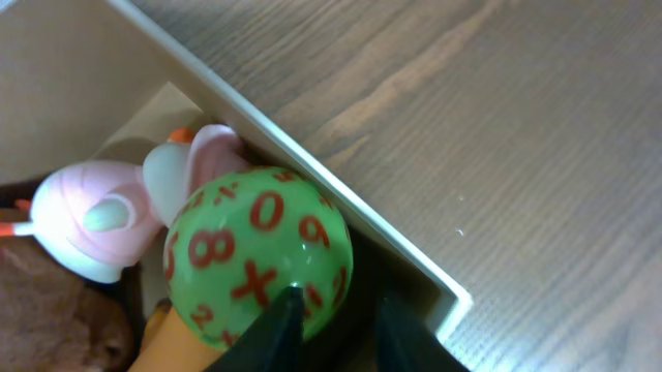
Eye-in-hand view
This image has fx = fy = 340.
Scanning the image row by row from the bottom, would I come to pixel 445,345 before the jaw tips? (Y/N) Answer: Y
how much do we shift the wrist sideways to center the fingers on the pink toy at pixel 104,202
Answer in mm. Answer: Left: 95 mm
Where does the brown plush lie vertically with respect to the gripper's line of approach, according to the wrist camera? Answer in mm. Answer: Down: 35 mm
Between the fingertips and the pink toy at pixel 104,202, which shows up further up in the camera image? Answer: The pink toy at pixel 104,202
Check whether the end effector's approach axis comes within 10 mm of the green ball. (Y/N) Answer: N
